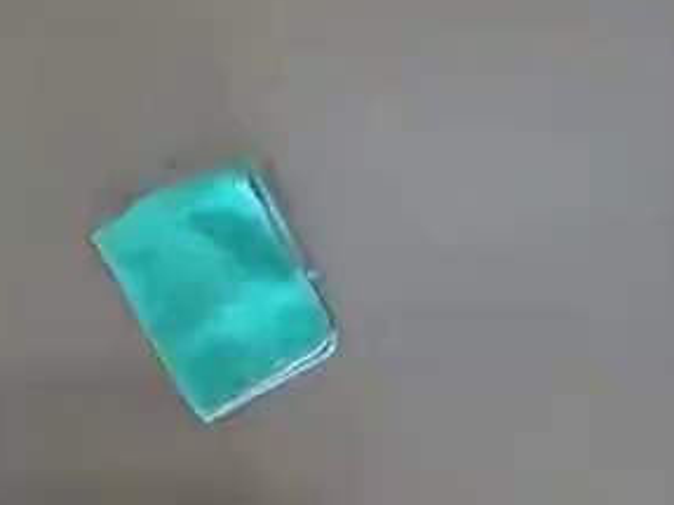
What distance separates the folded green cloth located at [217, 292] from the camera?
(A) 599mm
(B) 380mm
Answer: A
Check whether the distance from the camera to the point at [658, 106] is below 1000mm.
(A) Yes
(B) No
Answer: A
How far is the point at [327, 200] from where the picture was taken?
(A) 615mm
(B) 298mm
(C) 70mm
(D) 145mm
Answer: A
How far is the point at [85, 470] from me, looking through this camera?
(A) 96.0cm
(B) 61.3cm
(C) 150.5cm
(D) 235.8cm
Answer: B
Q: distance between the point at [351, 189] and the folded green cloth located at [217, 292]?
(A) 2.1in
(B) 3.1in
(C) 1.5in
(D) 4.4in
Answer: D
